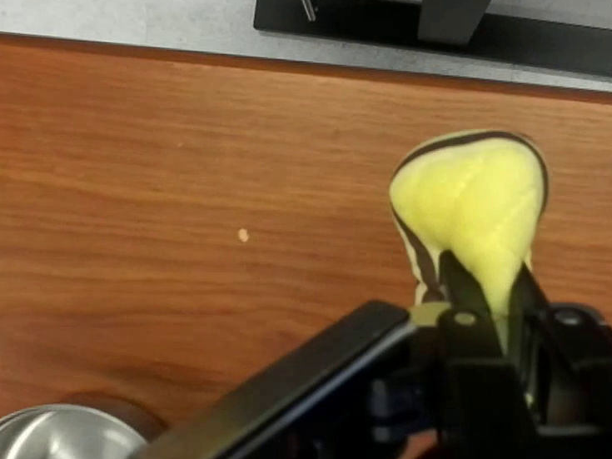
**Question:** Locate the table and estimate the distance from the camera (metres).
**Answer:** (97,262), 0.28 meters

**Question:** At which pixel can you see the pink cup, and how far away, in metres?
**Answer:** not found

